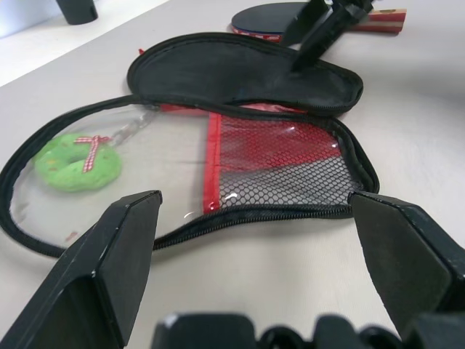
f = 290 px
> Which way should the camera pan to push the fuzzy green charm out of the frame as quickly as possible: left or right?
right
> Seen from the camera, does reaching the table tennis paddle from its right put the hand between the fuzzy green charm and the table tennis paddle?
no
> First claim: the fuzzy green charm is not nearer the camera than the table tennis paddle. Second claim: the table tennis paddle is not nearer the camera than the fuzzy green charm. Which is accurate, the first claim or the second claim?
the second claim
